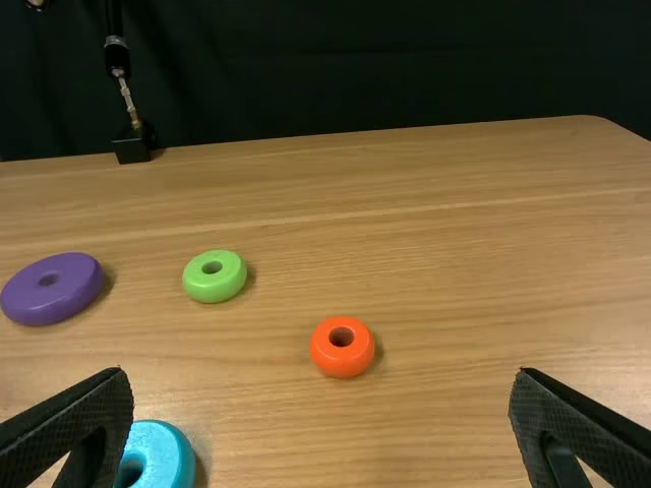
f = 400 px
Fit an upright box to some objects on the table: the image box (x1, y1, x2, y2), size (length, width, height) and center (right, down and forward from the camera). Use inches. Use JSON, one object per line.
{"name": "orange ring", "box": [309, 316, 374, 378], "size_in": [1.6, 1.5, 0.8], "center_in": [0.4, 2.8, 10.4]}

